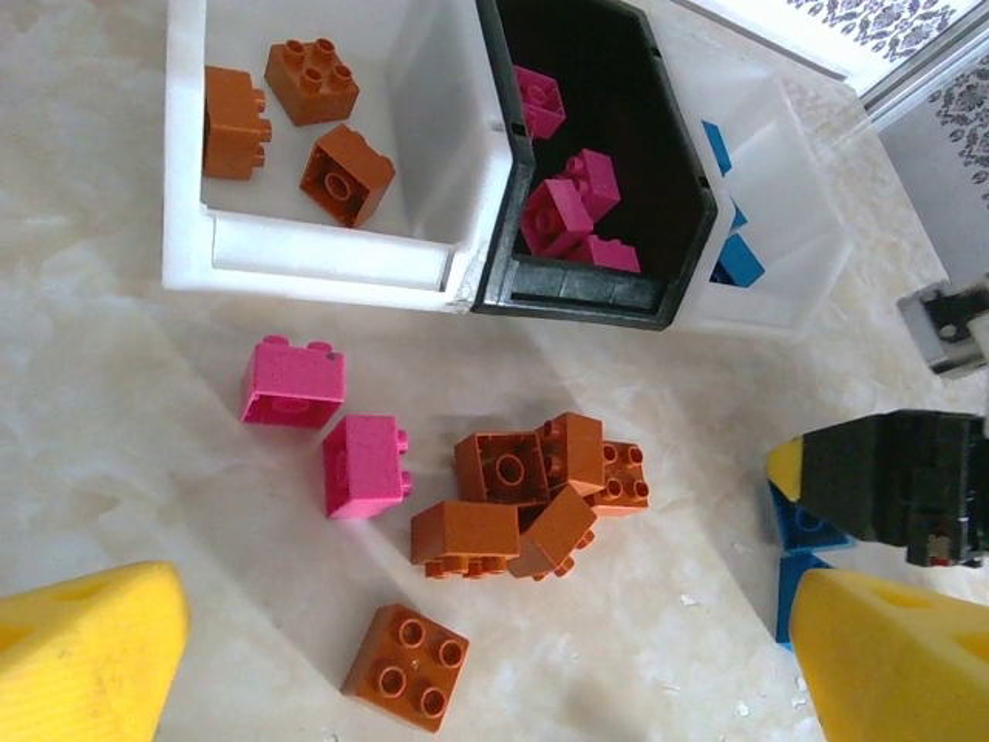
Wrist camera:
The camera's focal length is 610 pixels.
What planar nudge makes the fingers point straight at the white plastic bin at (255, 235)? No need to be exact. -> left 8 cm, then up 2 cm
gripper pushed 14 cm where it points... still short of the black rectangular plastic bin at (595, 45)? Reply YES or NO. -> YES
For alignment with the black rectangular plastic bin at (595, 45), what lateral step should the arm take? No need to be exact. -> right 6 cm
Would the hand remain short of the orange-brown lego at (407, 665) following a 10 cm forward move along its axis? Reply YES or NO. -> NO
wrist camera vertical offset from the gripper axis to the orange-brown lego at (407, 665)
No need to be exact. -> down 10 cm
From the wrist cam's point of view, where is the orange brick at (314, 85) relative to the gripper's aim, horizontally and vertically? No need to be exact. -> left 8 cm, then up 7 cm
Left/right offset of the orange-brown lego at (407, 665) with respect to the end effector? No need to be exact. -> left 3 cm
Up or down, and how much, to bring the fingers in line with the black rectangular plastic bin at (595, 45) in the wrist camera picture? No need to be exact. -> up 9 cm
